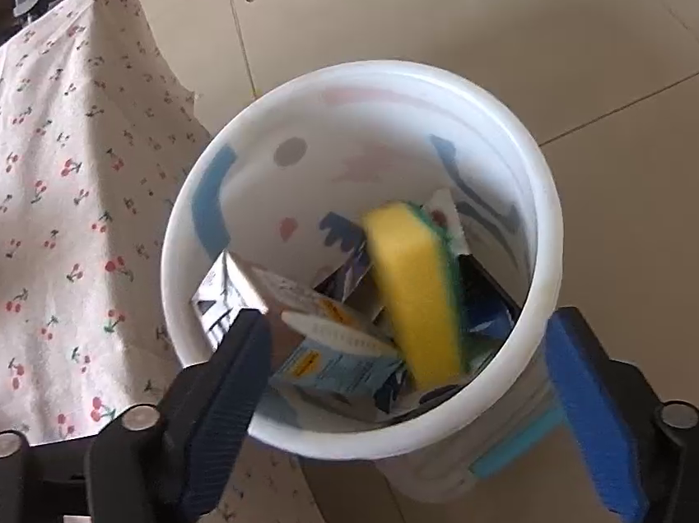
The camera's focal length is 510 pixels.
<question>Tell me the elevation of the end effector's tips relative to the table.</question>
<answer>around 6 cm</answer>
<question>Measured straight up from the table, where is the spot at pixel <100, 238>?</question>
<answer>around 0 cm</answer>
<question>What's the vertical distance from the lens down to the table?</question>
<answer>around 19 cm</answer>
